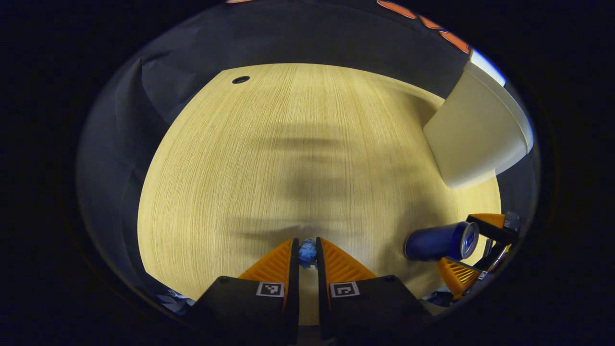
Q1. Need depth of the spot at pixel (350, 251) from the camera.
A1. 6.7 inches

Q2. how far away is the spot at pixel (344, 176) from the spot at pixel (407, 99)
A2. 14.8 inches

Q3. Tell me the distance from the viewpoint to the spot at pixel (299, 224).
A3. 7.2 inches

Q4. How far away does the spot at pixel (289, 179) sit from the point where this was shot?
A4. 8.2 inches

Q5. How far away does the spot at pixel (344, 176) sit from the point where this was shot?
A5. 8.4 inches

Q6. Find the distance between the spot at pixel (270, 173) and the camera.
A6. 8.2 inches

